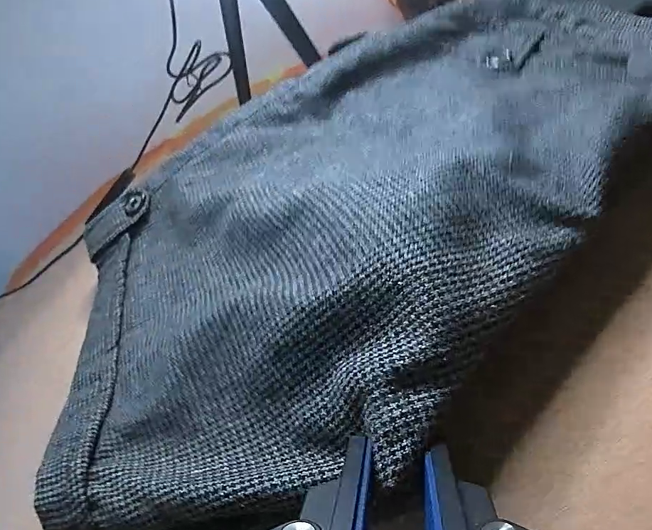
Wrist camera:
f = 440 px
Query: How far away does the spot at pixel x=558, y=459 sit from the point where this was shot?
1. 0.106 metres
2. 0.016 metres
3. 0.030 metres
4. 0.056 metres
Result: 1.
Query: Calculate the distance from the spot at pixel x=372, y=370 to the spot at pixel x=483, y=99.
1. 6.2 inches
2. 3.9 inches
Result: 1.
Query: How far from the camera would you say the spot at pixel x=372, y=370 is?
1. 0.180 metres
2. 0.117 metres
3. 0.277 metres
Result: 2.
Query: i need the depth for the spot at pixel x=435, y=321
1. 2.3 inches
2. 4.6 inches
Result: 2.
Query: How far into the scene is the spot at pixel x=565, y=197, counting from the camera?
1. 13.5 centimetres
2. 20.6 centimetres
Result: 1.
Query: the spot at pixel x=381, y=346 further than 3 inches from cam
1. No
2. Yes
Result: 2.
